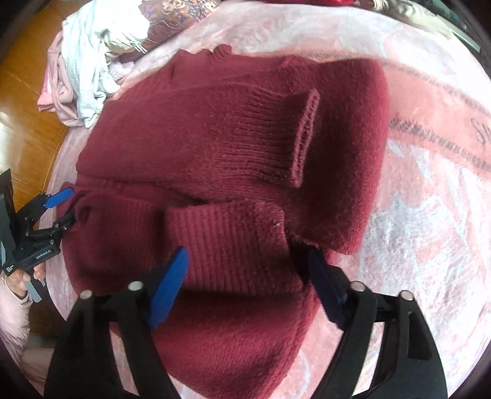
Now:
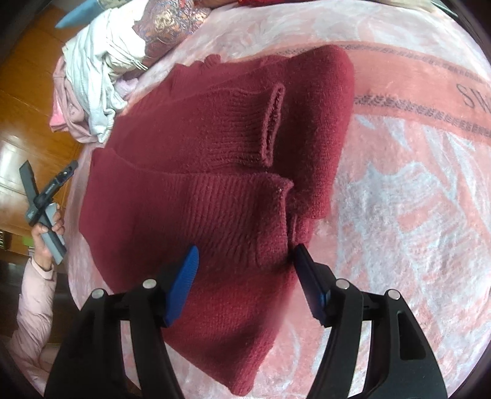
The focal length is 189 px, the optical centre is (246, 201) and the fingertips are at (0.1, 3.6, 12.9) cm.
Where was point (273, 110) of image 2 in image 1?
[307, 120]
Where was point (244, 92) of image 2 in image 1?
[267, 92]
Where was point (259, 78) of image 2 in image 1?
[284, 78]
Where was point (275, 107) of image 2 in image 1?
[308, 117]
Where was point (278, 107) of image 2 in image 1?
[311, 117]
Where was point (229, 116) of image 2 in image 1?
[247, 117]
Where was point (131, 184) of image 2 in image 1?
[117, 184]
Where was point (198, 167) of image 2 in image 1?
[205, 174]
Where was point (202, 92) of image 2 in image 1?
[213, 84]
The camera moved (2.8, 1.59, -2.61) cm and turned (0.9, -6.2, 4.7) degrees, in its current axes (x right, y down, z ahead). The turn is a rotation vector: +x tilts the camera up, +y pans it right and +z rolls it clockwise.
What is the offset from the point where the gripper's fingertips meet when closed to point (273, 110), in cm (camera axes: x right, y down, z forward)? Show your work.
Match in image 1: (307, 120)
Lens distortion: significant, but it mostly cancels in the depth
With the camera's turn undone = (307, 120) rotated by (-0.9, 6.2, -4.7) degrees = (323, 115)
Shift in x = 323 - 273 = 50 px
Pixels from centre = 323 - 246 = 77 px
Depth = (focal length * move right - pixels from centre * move ahead) / shift = (189 * 2.8 - 77 * (-2.61)) / 50 = (529.2 - (-200.97)) / 50 = 730.17 / 50 = 14.6 cm
Right of the camera ~ 2.3 cm
Down from the camera ~ -7.7 cm
From the fingertips = (right, down, depth) - fingertips = (2.3, -7.7, 14.6) - (0.1, 3.6, 12.9) = (2.2, -11.3, 1.7) cm
Would the fingertips close on that exact spot? no
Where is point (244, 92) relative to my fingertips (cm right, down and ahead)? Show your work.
Match in image 1: (267, 92)
Lens distortion: significant, but it mostly cancels in the depth
With the camera's turn undone = (267, 92) rotated by (-0.9, 6.2, -4.7) degrees = (279, 92)
Shift in x = 279 - 244 = 35 px
Pixels from centre = 279 - 246 = 33 px
Depth = (focal length * move right - pixels from centre * move ahead) / shift = (189 * 2.8 - 33 * (-2.61)) / 35 = (529.2 - (-86.13)) / 35 = 615.33 / 35 = 17.6 cm
Right of the camera ~ -0.2 cm
Down from the camera ~ -11.5 cm
From the fingertips = (right, down, depth) - fingertips = (-0.2, -11.5, 17.6) - (0.1, 3.6, 12.9) = (-0.3, -15.1, 4.7) cm
Would the fingertips close on that exact spot? no
